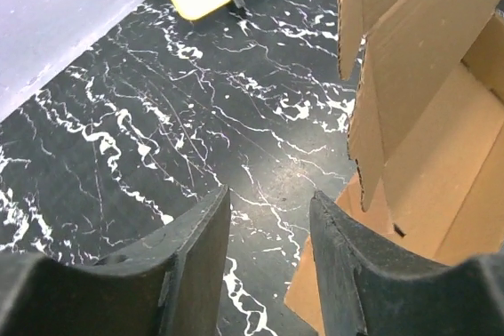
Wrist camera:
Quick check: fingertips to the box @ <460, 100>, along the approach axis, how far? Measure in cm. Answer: 15.1
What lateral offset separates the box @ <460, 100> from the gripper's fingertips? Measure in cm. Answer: right by 16.5
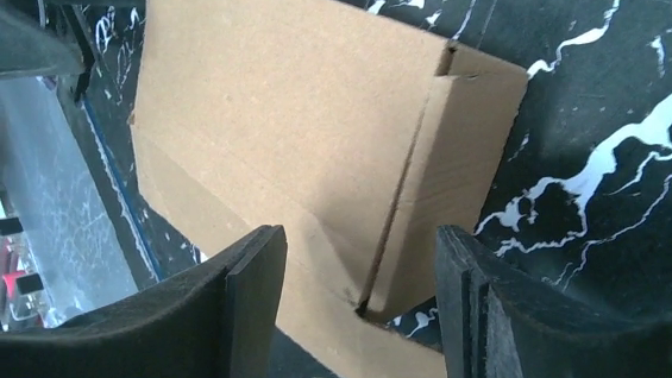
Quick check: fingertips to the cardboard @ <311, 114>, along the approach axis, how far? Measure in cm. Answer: 3.9
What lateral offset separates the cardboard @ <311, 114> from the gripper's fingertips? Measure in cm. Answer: left by 1.6
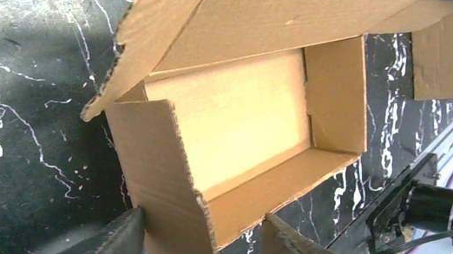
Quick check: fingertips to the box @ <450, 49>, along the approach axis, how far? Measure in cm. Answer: 28.1
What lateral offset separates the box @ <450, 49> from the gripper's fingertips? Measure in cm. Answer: right by 28.3
